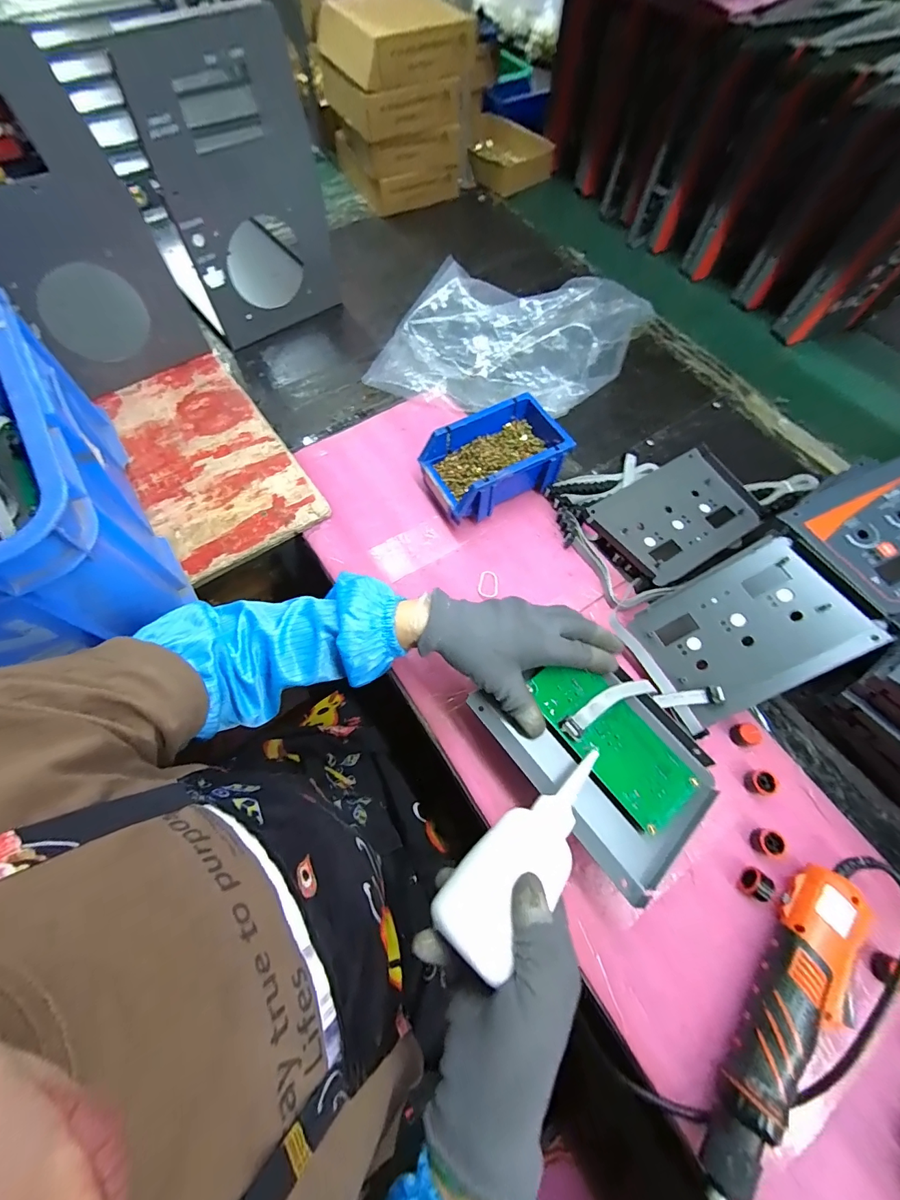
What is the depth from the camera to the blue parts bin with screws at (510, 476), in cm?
52.6
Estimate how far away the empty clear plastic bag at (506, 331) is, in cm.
62.7
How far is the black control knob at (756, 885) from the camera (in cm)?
36.7
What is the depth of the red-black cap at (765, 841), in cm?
38.4
